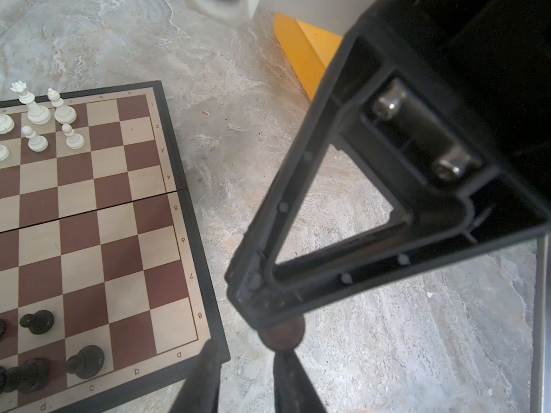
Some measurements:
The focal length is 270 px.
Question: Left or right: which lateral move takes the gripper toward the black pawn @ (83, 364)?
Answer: left

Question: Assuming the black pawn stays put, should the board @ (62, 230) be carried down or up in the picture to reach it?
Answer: down

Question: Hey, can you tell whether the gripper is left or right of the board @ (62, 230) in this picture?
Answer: right

